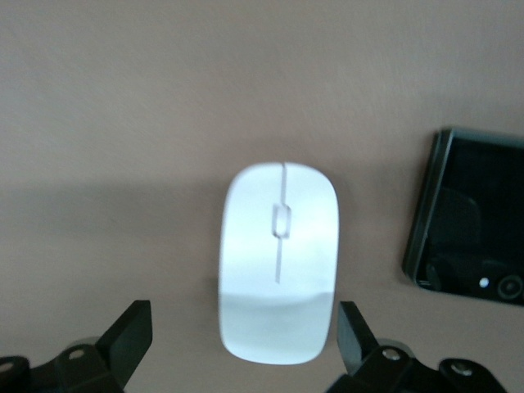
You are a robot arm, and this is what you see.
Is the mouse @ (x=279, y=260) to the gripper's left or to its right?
To center on the mouse @ (x=279, y=260), the arm must translate right.
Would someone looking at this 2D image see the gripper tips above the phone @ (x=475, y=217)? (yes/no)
No.
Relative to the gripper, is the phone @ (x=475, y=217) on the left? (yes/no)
no
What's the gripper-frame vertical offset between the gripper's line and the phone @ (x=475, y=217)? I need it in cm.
Looking through the wrist camera, the vertical separation between the gripper's forward line and the phone @ (x=475, y=217) is 5.4 centimetres up.
